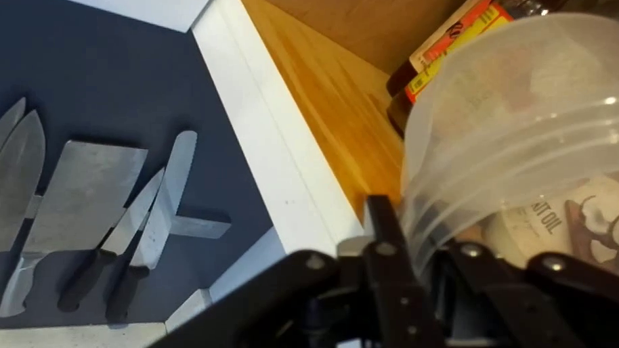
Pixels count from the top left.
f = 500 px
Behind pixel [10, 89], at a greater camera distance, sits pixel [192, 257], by 31 cm.
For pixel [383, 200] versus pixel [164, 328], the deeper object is pixel [164, 328].
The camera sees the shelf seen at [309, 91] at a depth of 32 cm.
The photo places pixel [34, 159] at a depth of 44 cm.
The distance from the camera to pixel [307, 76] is 34 cm.
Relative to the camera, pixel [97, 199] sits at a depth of 51 cm.
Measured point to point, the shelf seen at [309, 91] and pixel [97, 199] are 30 cm apart.
